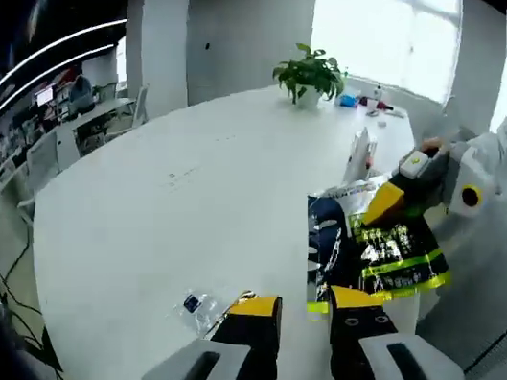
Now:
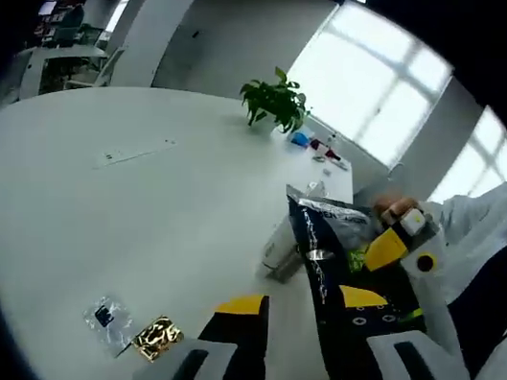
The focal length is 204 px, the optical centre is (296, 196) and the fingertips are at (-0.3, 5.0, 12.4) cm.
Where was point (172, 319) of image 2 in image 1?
[256, 291]
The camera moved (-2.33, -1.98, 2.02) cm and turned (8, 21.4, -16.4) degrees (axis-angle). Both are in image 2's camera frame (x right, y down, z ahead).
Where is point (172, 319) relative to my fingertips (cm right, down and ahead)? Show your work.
Match in image 1: (256, 291)
Lens distortion: too large to triangulate
Depth ≈ 18.2 cm
Right of the camera ≈ -15.2 cm
Down from the camera ≈ 15.1 cm
From the fingertips = (right, down, depth) − fingertips = (-15.2, 15.1, 18.2) − (-0.3, 5.0, 12.4) = (-14.9, 10.1, 5.8) cm
Between the fingers? no
